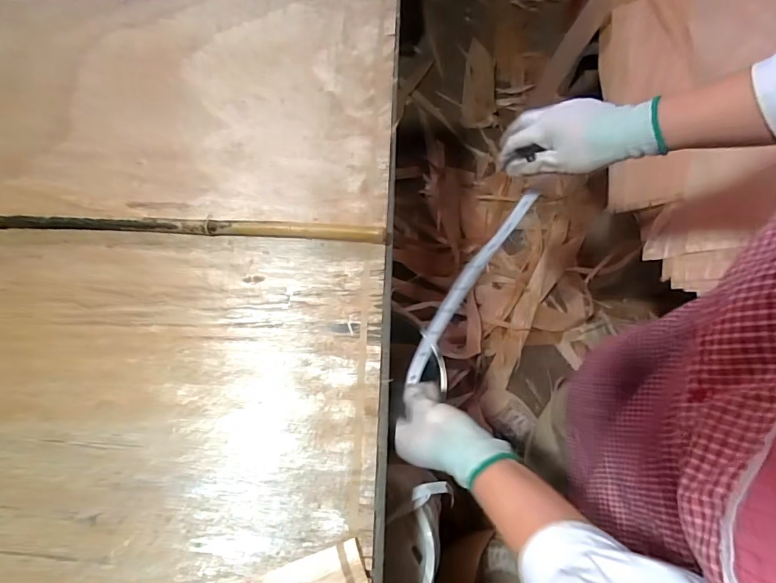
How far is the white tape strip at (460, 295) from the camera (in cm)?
55.9
